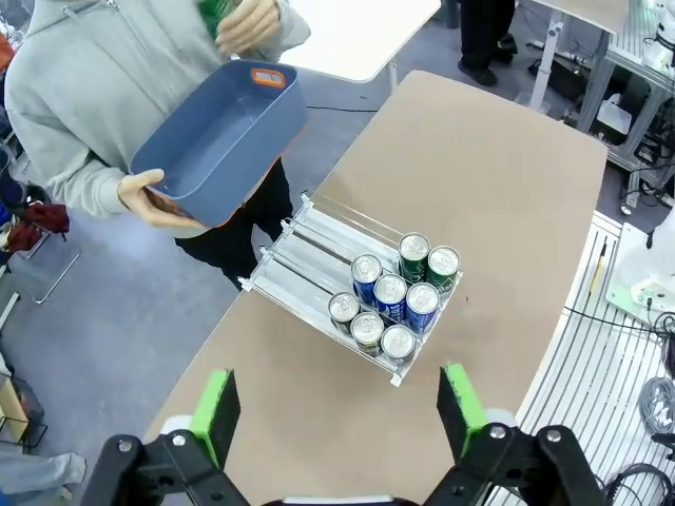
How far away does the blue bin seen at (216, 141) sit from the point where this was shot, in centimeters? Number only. 66.3
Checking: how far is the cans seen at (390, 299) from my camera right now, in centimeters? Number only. 57.7
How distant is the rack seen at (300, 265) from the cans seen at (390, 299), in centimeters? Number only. 26.4
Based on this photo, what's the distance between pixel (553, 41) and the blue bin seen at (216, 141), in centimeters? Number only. 153.2
